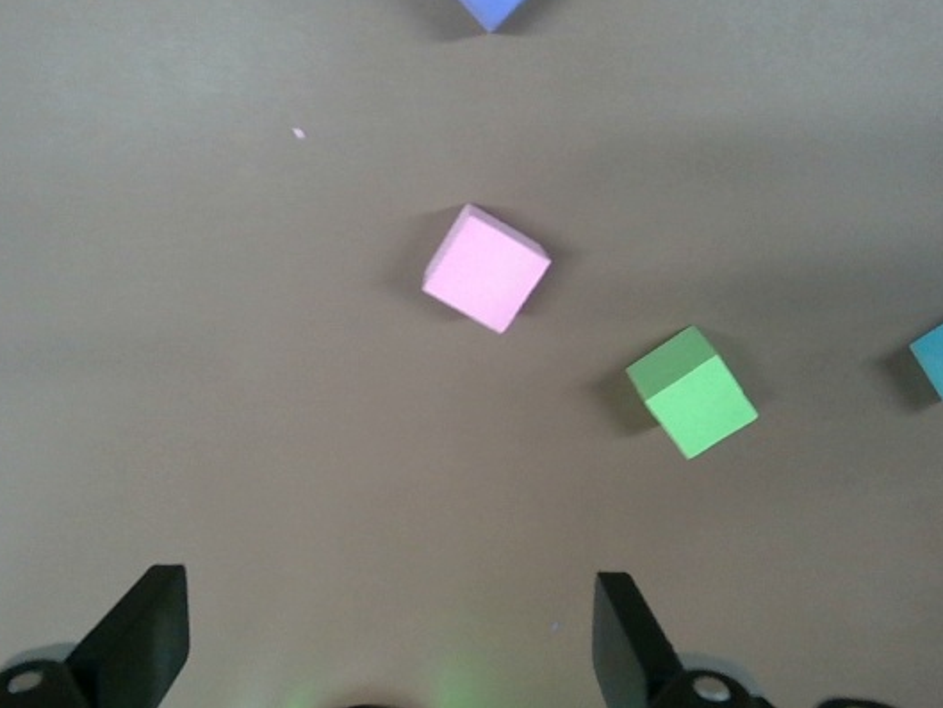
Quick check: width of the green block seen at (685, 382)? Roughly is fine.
0.06 m
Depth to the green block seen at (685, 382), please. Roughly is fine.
0.49 m
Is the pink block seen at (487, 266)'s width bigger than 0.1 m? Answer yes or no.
No
